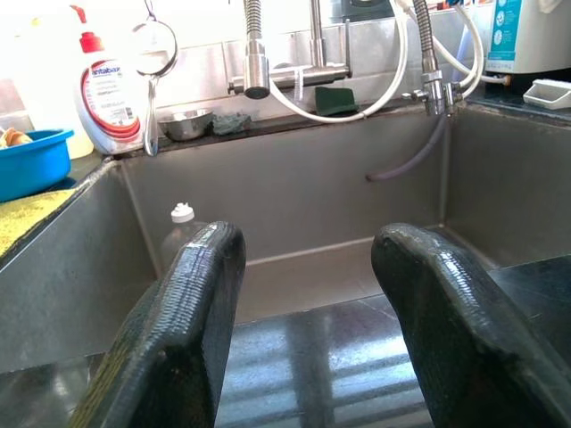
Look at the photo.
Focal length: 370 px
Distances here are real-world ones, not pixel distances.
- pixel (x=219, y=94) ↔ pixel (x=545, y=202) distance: 455 mm
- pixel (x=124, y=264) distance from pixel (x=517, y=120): 520 mm
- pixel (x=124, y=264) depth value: 460 mm
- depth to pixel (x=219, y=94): 547 mm
